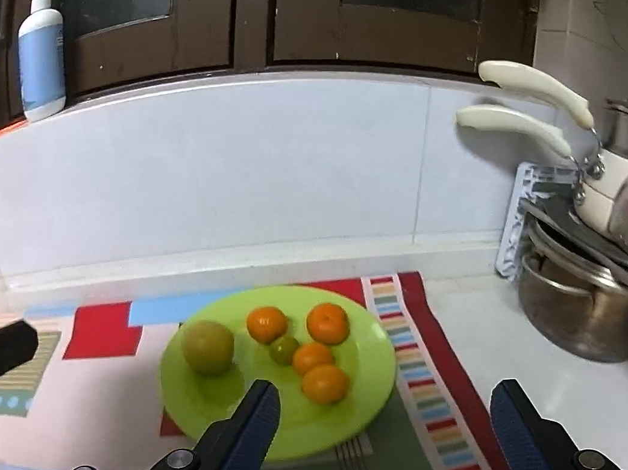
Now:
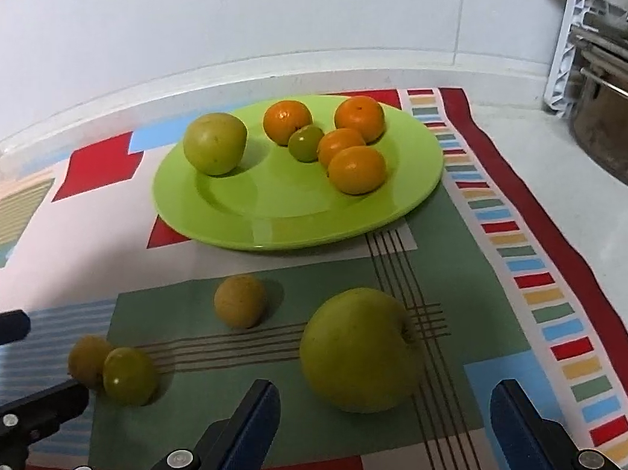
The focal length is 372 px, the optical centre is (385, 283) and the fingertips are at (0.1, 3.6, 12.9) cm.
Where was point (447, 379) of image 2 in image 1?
out of view
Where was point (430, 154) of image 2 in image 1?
[385, 364]
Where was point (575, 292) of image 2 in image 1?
out of view
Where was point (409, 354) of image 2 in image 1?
out of view
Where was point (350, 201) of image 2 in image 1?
[320, 412]
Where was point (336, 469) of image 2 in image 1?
out of view
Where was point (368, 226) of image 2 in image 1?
[335, 441]
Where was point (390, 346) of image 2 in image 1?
out of view
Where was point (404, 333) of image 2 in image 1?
out of view
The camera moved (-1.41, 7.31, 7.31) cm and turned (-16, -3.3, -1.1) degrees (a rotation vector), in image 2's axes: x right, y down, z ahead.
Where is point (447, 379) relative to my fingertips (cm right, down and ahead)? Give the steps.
Match in image 1: out of view, so can't triangulate
Estimated depth ≈ 16.5 cm
Right of the camera ≈ 2.8 cm
Down from the camera ≈ 4.4 cm
Offset = (right, down, depth) − fingertips = (2.8, 4.4, 16.5) − (0.1, 3.6, 12.9) = (2.7, 0.8, 3.6) cm
If I closed now, would that point be between the fingertips? no
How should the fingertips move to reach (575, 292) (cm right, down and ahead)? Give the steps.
Match in image 1: out of view, so can't triangulate
Estimated depth ≈ 20.4 cm
Right of the camera ≈ 11.5 cm
Down from the camera ≈ 0.5 cm
Offset = (right, down, depth) − fingertips = (11.5, 0.5, 20.4) − (0.1, 3.6, 12.9) = (11.4, -3.1, 7.5) cm
If I closed now, would that point be between the fingertips? no
